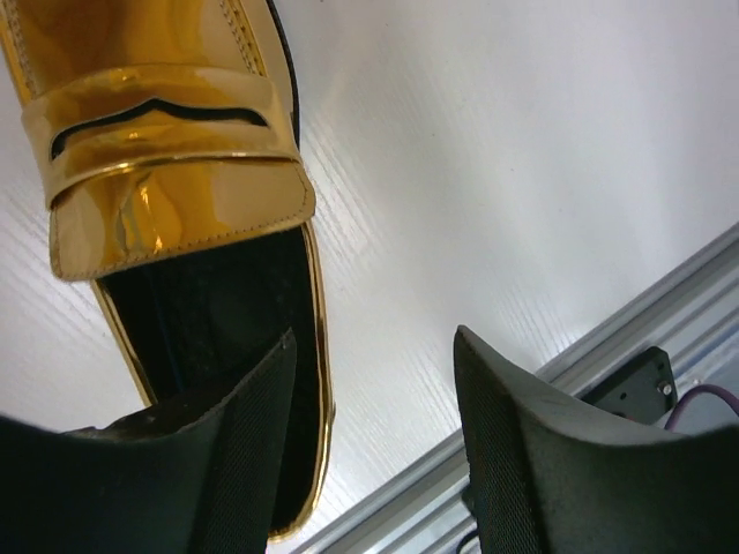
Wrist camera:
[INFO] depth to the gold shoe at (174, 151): 12.5 centimetres
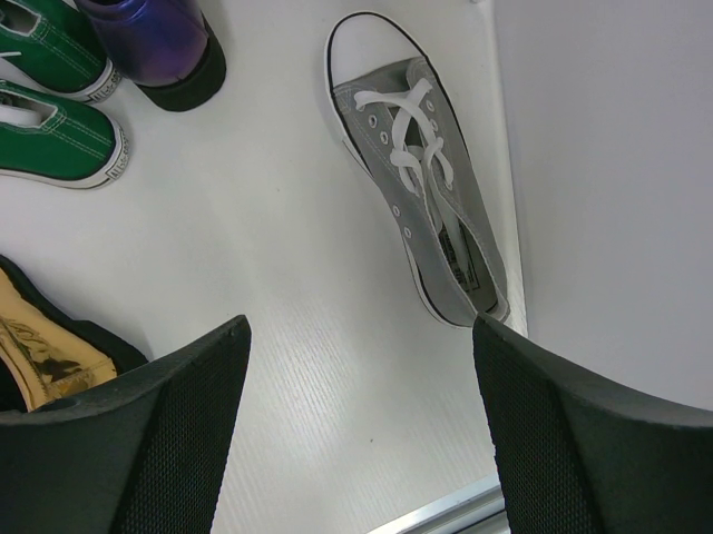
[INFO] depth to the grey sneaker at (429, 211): 27.5 centimetres
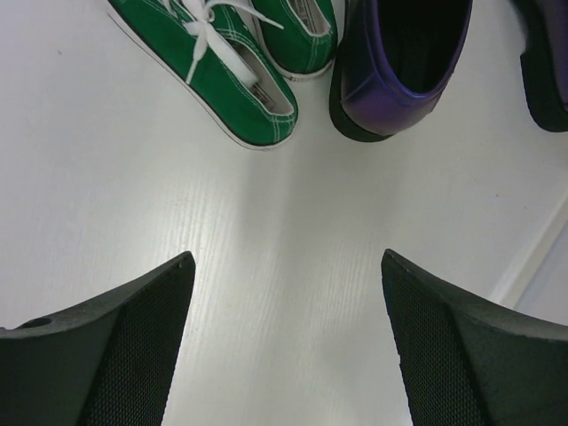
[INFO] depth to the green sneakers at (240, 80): 26.4 centimetres
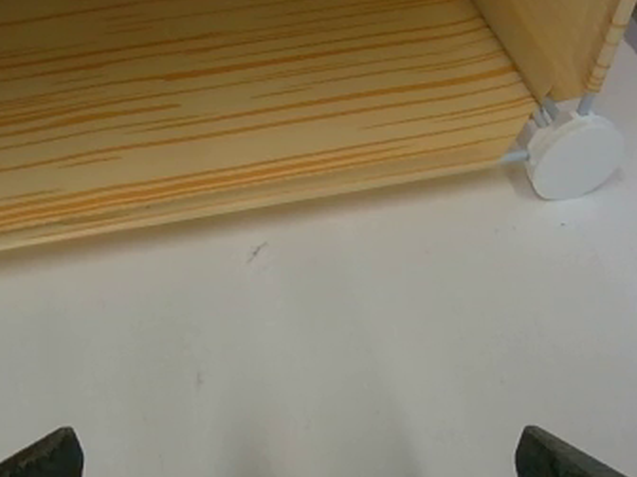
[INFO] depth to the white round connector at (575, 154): 27.1 centimetres
